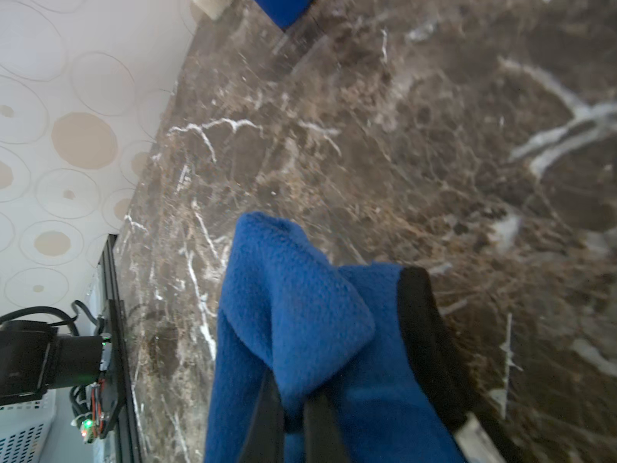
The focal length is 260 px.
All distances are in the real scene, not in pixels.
Input: I'm wondering how far pixel (x=173, y=205) is from pixel (x=443, y=40).
Output: Roughly 13.7 inches.
Input: What distance is pixel (x=316, y=283) from the camera at?
Output: I'd say 2.9 inches.
Input: Determine whether pixel (x=415, y=261) is positioned at a distance of less than 3 inches from the camera.
Output: No.
